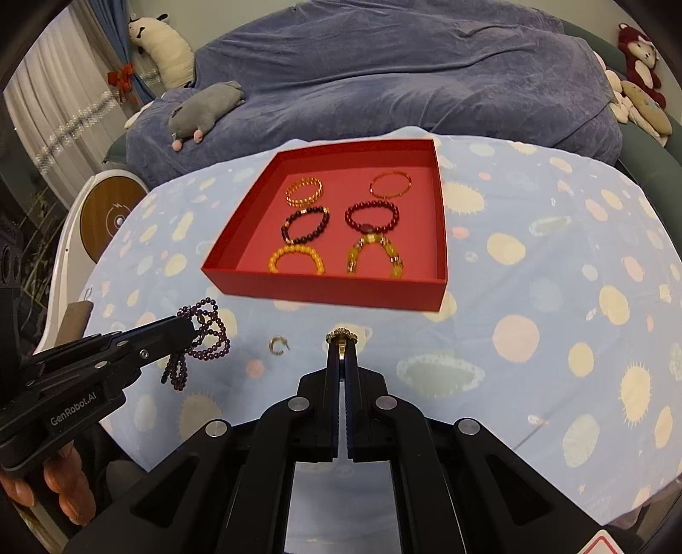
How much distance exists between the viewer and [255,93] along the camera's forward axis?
41.71 inches

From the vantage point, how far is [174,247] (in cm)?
37.9

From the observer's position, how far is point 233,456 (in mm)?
60

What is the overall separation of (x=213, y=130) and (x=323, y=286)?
1.079 metres

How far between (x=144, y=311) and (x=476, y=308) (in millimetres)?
430

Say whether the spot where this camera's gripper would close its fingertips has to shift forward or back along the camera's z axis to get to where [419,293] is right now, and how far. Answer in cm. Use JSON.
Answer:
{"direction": "forward", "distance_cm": 7.7}

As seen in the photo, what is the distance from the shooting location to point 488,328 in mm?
206

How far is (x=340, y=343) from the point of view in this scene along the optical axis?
119 mm

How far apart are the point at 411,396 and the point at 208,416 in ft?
0.629

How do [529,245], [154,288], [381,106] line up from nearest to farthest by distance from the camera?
[529,245] < [154,288] < [381,106]

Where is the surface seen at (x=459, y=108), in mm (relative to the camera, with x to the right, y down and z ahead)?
(379, -577, 648)

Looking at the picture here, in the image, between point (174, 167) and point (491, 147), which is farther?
point (174, 167)

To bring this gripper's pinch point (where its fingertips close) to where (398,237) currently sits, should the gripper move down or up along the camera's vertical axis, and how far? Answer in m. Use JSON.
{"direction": "up", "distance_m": 0.091}

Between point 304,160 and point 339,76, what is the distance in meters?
0.923

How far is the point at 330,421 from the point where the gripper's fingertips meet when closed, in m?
0.056

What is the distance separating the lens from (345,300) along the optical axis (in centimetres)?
24.1

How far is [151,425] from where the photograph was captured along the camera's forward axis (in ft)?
0.703

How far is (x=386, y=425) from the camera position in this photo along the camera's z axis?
74mm

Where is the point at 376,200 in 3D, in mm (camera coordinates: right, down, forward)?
(43, -108, 318)

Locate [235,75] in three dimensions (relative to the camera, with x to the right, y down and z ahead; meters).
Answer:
(-0.597, -1.181, 1.034)

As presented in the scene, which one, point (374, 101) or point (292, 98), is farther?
point (292, 98)

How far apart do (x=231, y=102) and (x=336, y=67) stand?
1.712 feet

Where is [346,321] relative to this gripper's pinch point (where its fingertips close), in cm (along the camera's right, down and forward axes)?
(0.3, -0.5, 11.3)

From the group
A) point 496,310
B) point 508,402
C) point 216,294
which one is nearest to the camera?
point 508,402

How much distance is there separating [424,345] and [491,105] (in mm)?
869

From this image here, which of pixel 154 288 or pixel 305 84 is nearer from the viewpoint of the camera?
pixel 154 288

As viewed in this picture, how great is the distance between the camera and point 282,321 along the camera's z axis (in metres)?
0.256
